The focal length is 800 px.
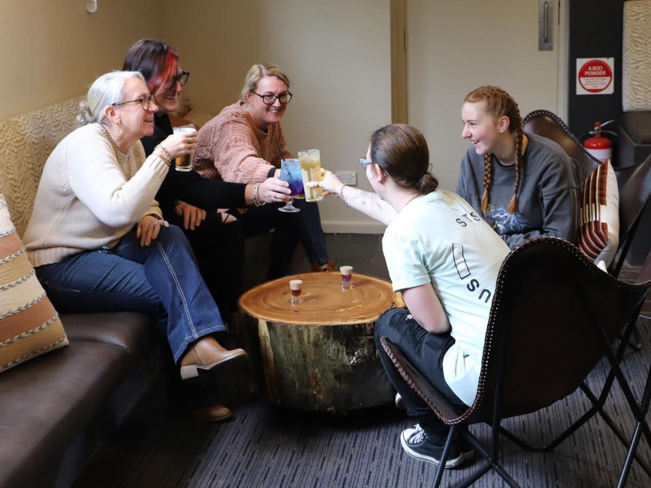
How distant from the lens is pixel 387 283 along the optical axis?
275 cm

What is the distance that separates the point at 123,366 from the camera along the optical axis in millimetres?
2302

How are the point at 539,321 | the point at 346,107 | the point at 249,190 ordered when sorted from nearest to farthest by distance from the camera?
the point at 539,321
the point at 249,190
the point at 346,107

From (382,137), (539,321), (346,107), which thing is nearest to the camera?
(539,321)

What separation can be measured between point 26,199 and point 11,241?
705mm

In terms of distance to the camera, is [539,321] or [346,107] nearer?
[539,321]

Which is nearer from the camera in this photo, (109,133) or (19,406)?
(19,406)

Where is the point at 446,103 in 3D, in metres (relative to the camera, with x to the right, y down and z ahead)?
(0.73, -0.86, 4.90)

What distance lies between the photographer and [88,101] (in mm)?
2701

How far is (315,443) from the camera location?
2.47m

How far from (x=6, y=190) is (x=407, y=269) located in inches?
61.2

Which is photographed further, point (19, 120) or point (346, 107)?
point (346, 107)

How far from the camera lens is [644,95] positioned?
4415mm

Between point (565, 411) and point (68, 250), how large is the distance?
1702 millimetres

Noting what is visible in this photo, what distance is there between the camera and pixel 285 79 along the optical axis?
3.23 m

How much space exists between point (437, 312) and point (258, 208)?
1.65 metres

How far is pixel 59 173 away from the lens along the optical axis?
2557 mm

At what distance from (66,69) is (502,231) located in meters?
2.06

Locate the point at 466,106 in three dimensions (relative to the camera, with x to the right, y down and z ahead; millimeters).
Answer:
(468, -456, 2679)

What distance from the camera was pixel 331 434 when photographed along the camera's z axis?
99.1 inches

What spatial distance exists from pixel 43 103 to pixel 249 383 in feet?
5.12

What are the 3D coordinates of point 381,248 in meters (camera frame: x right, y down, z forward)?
(0.32, 0.03, 4.53)

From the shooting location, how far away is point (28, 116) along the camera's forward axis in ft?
9.96
